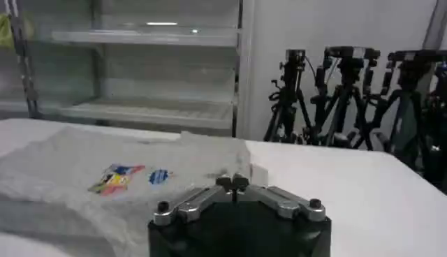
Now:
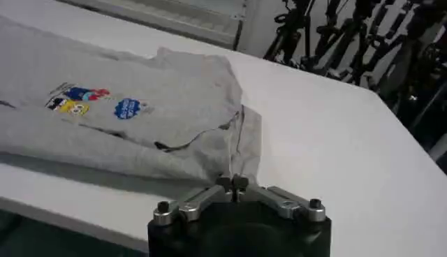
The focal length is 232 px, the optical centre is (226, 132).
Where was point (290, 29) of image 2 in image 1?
[285, 105]
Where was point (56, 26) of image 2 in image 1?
[55, 146]
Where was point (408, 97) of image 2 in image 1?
[430, 148]
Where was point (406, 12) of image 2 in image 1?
[391, 70]
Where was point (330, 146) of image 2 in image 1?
[356, 238]
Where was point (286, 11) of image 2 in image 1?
[278, 89]
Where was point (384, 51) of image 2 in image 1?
[384, 107]
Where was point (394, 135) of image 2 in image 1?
[433, 204]
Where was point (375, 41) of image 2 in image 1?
[372, 100]
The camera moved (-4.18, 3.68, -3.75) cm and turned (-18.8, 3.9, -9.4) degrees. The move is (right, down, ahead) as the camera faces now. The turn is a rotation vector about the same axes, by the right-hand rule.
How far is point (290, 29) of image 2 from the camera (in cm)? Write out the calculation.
Match in image 1: (285, 105)
Lens distortion: small
Corrected for the turn = (285, 105) rotated by (18.8, -3.9, 9.4) degrees = (283, 33)
Shift in x = 283 - 290 = -7 px, too small to triangulate
Depth by eye: about 101.1 cm
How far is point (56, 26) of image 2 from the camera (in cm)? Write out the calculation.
Match in image 1: (55, 146)
Lens distortion: small
Corrected for the turn = (55, 146) rotated by (18.8, -3.9, 9.4) degrees = (25, 34)
Shift in x = 25 - 56 = -31 px
Pixels from centre = 25 - 226 = -201 px
Depth = (focal length * move right - pixels from centre * move ahead) / shift = (232 * (-4.18) - (-201) * (-3.75)) / (-31) = (-969.76 - 753.75) / (-31) = -1723.51 / (-31) = 55.6 cm
